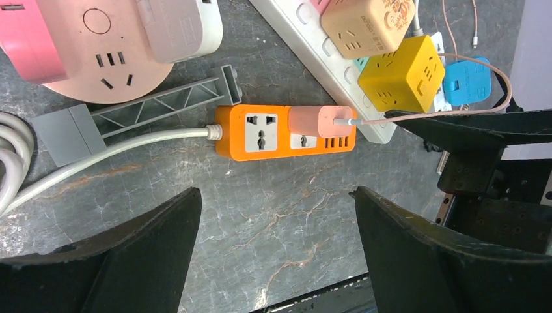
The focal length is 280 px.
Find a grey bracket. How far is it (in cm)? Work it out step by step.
Location: (73, 130)
Edge pixels: (44, 142), (238, 87)
Apparent span = √((238 - 44)² + (142 - 87)²) = 202 px
Physical span ≈ 13.3 cm
Distance from the camera = focal length · physical span / apparent span = 280 · 13.3 / 202 = 18.4 cm
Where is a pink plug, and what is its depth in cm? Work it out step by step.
Location: (311, 119)
Edge pixels: (320, 106), (320, 137)
Apparent span = 137 - 106 = 31 px
Physical span ≈ 2.5 cm
Distance from the camera = focal length · physical span / apparent span = 280 · 2.5 / 31 = 22.6 cm
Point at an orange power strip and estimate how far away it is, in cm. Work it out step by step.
Location: (258, 137)
Edge pixels: (285, 106), (285, 157)
Apparent span = 157 - 106 = 51 px
Physical span ≈ 4.8 cm
Distance from the camera = focal length · physical span / apparent span = 280 · 4.8 / 51 = 26.4 cm
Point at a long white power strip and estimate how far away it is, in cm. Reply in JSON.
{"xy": [292, 15], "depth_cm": 25.3}
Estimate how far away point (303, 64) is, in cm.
30.4
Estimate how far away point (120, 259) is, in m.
0.072
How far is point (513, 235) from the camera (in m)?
0.186
